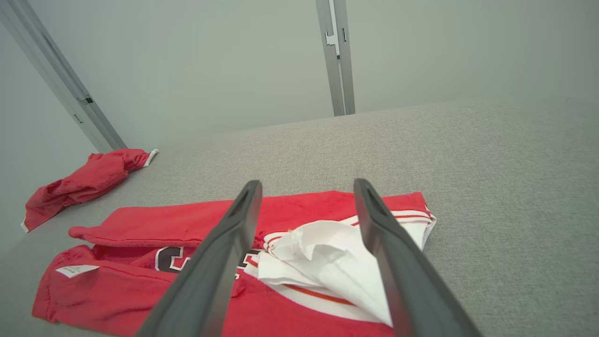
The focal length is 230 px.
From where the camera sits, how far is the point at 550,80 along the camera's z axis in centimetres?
63.9

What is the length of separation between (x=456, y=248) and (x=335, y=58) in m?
0.65

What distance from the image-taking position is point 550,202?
22.1cm

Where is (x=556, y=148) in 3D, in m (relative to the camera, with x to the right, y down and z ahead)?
(0.325, -0.024, 0.278)

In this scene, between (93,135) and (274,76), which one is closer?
(274,76)

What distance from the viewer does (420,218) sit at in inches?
8.00

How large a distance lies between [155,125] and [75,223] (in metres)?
0.68

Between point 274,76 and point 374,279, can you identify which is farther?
point 274,76

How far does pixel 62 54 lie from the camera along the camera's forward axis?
837 millimetres

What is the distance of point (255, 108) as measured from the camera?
0.86 m

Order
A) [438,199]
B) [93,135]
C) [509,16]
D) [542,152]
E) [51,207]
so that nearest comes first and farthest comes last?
1. [438,199]
2. [542,152]
3. [51,207]
4. [509,16]
5. [93,135]

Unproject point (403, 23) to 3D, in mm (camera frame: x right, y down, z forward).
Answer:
(286, -399, 630)

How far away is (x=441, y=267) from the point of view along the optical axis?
0.20 meters

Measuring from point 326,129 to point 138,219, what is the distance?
34.2 cm

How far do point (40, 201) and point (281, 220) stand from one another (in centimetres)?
47.6

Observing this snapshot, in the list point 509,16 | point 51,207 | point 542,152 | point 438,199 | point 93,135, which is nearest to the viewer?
point 438,199

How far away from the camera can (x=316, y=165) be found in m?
0.35

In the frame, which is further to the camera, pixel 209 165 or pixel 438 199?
pixel 209 165

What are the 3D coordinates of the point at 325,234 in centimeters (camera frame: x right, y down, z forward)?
(2.2, 5.6, 19.4)

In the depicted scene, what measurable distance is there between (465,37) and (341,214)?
0.69 metres

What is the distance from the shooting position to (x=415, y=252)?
0.07 meters

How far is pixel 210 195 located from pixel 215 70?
0.60m

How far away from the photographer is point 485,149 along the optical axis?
303 millimetres
